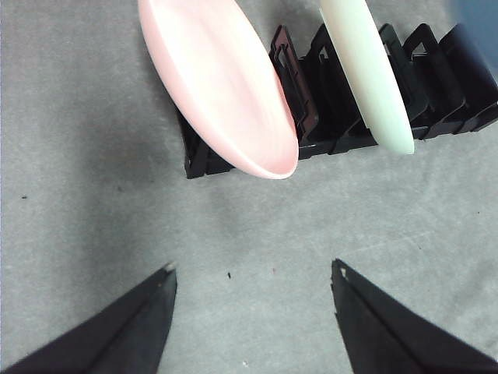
Please say whether the rack at x=340, y=107 lies to the right of the robot's hand. Yep.
Project the fingertip-to-rack at x=340, y=107 vector onto the approach axis: how long is it? In centimetres, please. 25.6 cm.
